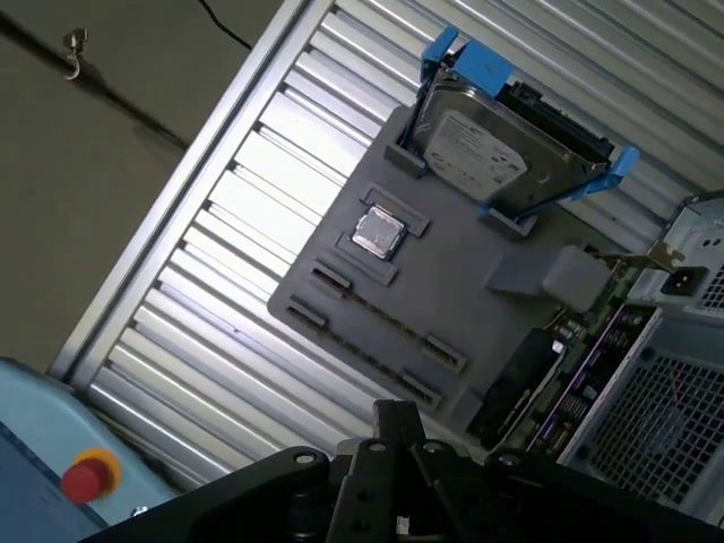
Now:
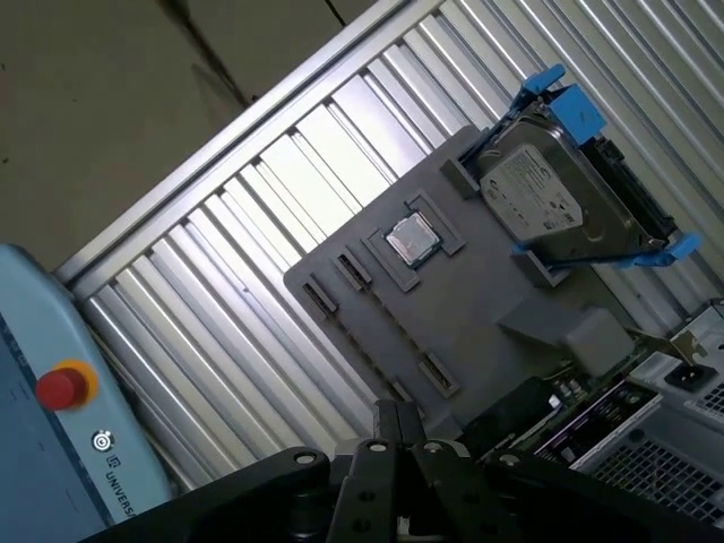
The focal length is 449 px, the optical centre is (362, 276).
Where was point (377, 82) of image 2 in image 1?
[299, 93]
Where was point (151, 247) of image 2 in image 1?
[132, 317]
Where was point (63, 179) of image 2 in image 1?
[45, 274]
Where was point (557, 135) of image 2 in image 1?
[471, 93]
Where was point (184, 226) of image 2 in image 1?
[159, 288]
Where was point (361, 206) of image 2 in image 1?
[320, 216]
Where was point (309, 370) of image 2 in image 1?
[319, 388]
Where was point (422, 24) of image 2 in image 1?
[324, 24]
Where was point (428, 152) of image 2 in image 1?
[368, 144]
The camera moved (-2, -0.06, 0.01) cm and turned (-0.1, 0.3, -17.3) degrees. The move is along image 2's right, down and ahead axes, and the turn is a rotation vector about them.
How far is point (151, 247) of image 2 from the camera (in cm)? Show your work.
Match in image 1: (132, 317)
Lens distortion: small
With the camera's turn undone = (132, 317) rotated by (0.1, -0.3, 17.3) degrees = (127, 246)
Shift in x = 127 − 151 = -24 px
Pixels from centre = 127 − 362 = -235 px
Depth = (focal length × move right − pixels from centre × move ahead) / shift = (449 × (-2) − (-235) × 0.01) / (-24) = (-898 − (-2.35)) / (-24) = -895.65 / (-24) = 37.3 cm
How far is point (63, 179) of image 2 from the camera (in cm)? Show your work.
Match in image 1: (45, 274)
Lens distortion: small
With the camera's turn undone = (45, 274) rotated by (0.1, -0.3, 17.3) degrees = (57, 178)
Shift in x = 57 − 63 = -6 px, too small to triangulate
Depth ≈ 112.7 cm
